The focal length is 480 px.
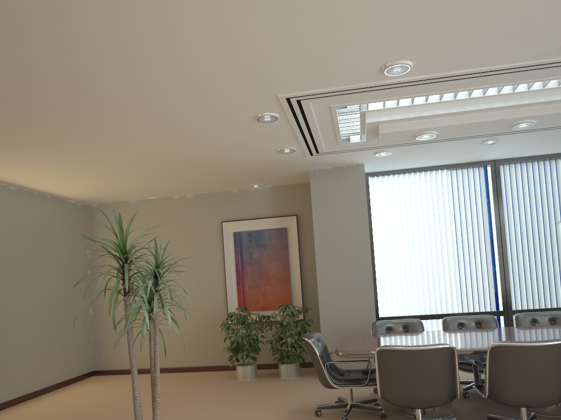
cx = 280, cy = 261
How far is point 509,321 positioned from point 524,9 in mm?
5159

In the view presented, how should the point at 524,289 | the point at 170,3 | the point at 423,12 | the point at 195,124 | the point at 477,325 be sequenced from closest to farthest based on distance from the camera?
the point at 170,3
the point at 423,12
the point at 195,124
the point at 477,325
the point at 524,289

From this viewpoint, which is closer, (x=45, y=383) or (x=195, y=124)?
(x=195, y=124)

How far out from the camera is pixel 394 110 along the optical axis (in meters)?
4.70

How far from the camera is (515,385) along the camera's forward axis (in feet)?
12.4

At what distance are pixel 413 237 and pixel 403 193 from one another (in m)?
0.71

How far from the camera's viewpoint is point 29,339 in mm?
6985

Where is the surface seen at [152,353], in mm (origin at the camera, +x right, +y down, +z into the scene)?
(-934, 675, 3528)

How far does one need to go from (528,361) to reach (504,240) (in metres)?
3.94

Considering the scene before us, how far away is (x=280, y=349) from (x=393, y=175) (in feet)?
10.6

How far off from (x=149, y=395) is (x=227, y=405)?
147cm

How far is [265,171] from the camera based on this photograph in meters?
7.01

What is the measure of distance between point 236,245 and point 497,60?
17.0 ft

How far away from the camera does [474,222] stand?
24.2 feet

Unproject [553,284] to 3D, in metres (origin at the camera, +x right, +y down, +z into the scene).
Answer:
(4.05, 0.35, 7.17)

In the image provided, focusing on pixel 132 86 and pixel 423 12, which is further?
pixel 132 86

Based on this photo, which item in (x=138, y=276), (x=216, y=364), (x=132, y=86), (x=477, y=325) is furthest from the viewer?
(x=216, y=364)

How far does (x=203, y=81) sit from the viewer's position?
376cm

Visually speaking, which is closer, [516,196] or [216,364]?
[516,196]

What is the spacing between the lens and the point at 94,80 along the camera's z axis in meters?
3.62

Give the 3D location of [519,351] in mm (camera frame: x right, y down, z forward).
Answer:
(1825, 693, 3687)

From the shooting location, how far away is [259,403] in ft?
19.0

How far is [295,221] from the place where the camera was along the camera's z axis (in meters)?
7.96
